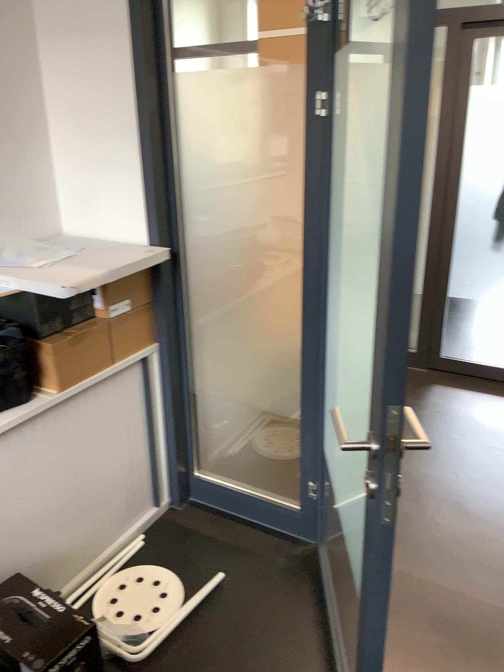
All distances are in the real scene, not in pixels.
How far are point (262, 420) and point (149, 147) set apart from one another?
1.68 metres

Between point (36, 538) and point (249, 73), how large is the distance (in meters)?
1.66

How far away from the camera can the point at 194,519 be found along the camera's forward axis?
2377 mm

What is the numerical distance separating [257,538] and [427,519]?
715 mm

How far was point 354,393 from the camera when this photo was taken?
108 centimetres

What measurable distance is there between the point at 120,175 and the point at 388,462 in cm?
150

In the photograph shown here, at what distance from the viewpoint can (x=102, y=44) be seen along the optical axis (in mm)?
1906

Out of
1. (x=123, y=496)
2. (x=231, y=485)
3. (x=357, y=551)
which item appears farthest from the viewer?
(x=231, y=485)

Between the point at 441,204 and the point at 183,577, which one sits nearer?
the point at 183,577

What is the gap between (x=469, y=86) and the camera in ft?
10.3

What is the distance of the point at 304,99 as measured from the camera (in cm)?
168

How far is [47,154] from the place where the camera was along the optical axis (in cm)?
216

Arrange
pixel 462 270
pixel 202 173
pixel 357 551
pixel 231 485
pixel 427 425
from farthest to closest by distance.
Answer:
pixel 462 270
pixel 427 425
pixel 231 485
pixel 202 173
pixel 357 551

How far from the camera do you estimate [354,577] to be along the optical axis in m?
1.92

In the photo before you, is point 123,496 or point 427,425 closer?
point 123,496

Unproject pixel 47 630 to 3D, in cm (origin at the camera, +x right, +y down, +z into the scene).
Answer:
(-53, 79, 146)

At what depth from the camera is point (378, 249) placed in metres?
0.90

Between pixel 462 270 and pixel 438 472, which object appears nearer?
pixel 438 472

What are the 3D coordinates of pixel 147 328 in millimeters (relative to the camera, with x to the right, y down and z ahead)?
(-400, -2, 2148)

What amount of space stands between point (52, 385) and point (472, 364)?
268cm

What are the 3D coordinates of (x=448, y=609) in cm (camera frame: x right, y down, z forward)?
(68, 96, 191)

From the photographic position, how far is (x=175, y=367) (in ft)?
7.47

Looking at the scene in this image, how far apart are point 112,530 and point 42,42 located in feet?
6.06
